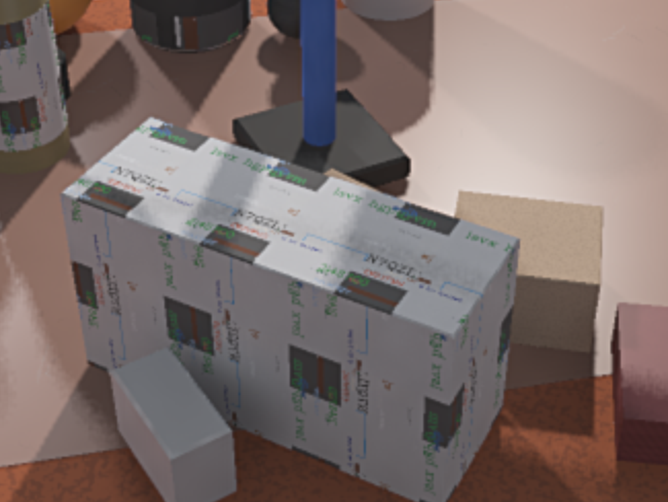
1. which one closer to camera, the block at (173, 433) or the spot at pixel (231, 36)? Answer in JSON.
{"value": "block at (173, 433)"}
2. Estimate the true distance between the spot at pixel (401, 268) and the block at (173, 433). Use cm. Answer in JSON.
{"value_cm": 10.7}
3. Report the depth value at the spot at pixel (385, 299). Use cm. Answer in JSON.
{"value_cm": 46.1}
